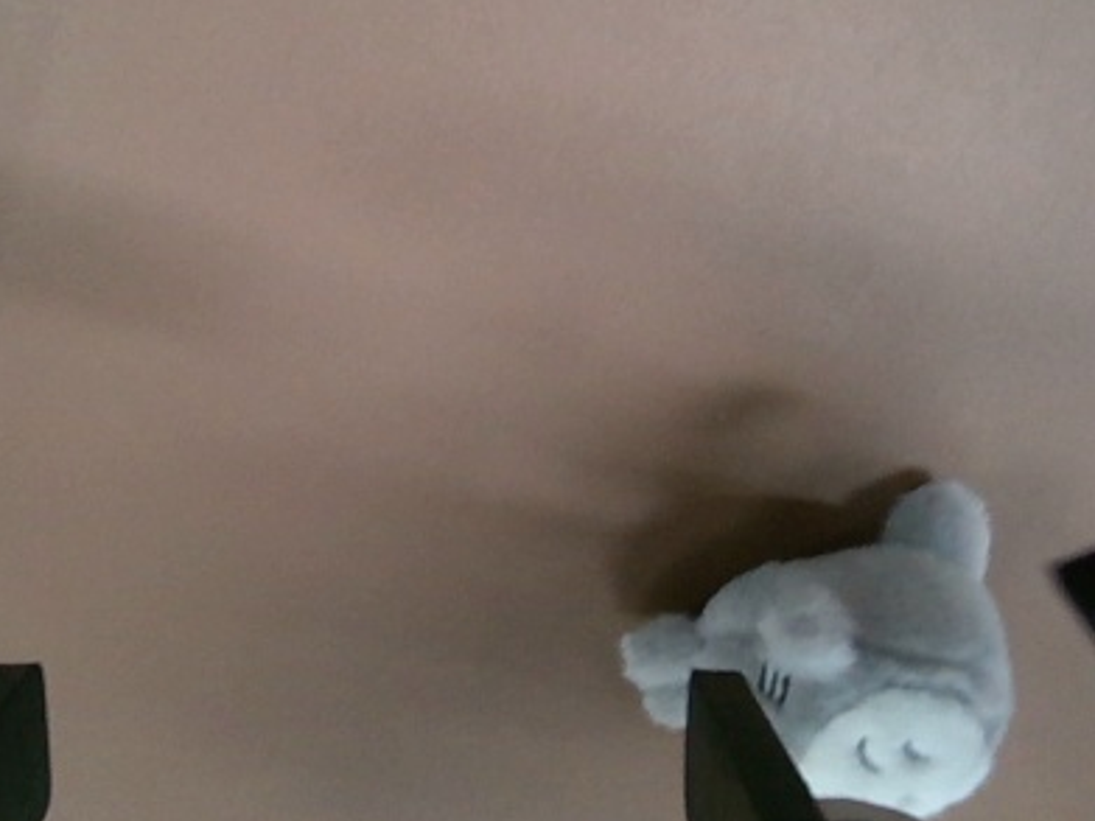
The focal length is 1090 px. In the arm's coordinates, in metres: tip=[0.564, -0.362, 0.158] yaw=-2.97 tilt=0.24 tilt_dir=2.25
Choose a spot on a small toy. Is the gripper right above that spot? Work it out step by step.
Small toy: at (858, 659)
Going straight down, the gripper lands at: (333, 373)
Error right in the image ≈ 0.140 m
Error up in the image ≈ -0.074 m
Image right, in the arm's axes = (cos(yaw), sin(yaw)) = (cos(-2.97), sin(-2.97)) = (-0.985, -0.171)
Image up, in the arm's axes = (-sin(yaw), cos(yaw)) = (0.171, -0.985)
Move = error right × image right + error up × image up = 0.140 × (-0.985, -0.171) + (-0.074) × (0.171, -0.985) = (-0.151, 0.049) m
New position = tip + move = (0.564, -0.362) + (-0.151, 0.049) = (0.413, -0.313) m
Distance to move = √((-0.151)² + 0.049²) = 0.159 m
Lined up (within 0.02 m)? 0.159 ≥ 0.02, so no
